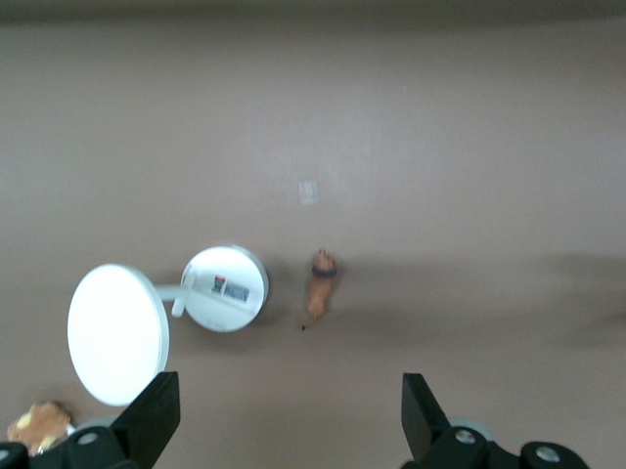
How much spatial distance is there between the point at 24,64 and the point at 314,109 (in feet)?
1.37

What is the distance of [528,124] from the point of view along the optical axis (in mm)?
519

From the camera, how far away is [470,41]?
0.51 m

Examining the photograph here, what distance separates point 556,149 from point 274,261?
0.42 meters

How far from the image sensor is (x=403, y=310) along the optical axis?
548 mm

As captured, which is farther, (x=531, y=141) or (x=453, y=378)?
(x=453, y=378)

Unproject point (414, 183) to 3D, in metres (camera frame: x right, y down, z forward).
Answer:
(0.138, -0.078, 0.532)

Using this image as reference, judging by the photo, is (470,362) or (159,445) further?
(470,362)

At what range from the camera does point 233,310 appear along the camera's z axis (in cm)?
52.5

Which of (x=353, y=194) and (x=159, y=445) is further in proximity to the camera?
(x=353, y=194)

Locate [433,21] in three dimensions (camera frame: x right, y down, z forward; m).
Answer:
(0.160, -0.296, 0.511)

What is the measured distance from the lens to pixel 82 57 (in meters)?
0.53

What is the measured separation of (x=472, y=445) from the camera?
0.10 meters

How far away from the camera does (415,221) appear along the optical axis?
536mm

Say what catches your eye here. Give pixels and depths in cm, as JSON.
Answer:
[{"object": "brown plush", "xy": [39, 425], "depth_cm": 55.2}, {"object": "disc", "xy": [117, 332], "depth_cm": 31.5}]

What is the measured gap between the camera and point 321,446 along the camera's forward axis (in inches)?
22.48

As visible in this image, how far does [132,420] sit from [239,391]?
0.49m

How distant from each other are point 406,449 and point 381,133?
0.47 m
